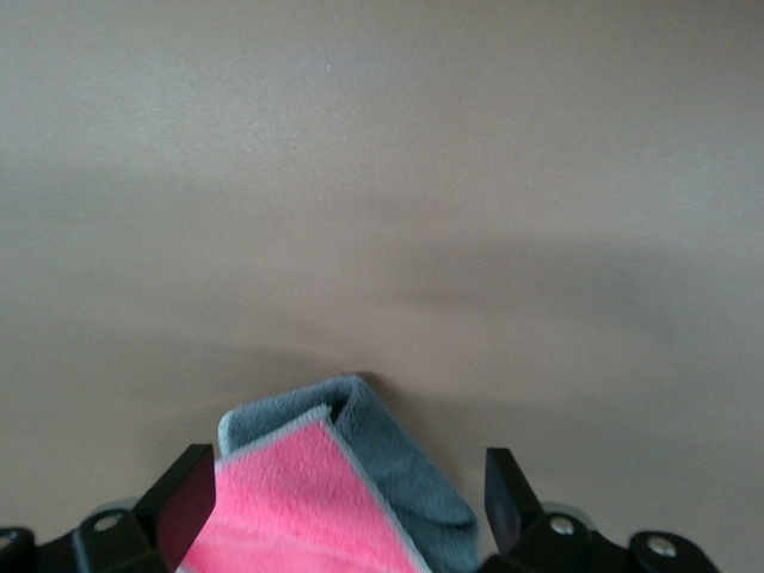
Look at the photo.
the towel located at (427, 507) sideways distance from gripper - right 3.1 cm
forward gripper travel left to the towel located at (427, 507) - 4.1 cm
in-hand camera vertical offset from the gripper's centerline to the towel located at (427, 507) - down 4.6 cm
